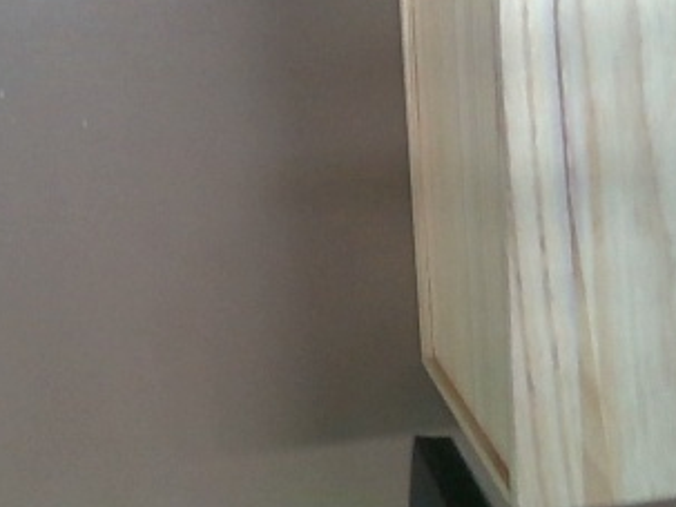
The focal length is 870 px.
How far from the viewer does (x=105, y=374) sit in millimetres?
706

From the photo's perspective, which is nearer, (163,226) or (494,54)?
(494,54)

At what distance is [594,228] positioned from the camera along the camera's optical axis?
1.651 ft

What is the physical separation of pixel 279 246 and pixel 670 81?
1.054ft

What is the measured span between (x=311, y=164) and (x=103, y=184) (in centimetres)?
16.3

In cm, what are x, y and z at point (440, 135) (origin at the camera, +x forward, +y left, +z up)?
(60.3, -6.9, 8.2)

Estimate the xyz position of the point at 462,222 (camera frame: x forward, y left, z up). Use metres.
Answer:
(0.584, -0.080, 0.021)

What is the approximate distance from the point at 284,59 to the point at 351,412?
30.3cm

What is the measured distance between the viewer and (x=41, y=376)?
69.7 centimetres

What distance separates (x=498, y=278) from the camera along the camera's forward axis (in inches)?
20.58

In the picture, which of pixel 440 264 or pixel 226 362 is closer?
pixel 440 264

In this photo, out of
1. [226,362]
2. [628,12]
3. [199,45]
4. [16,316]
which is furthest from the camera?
[226,362]

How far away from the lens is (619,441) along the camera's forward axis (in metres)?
0.55

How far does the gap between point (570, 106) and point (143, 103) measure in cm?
31.8

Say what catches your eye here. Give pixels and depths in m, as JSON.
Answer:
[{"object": "box", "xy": [672, 199], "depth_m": 0.506}]

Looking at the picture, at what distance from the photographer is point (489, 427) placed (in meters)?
0.59

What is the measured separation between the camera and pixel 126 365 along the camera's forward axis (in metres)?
0.71

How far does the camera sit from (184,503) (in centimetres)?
75.7
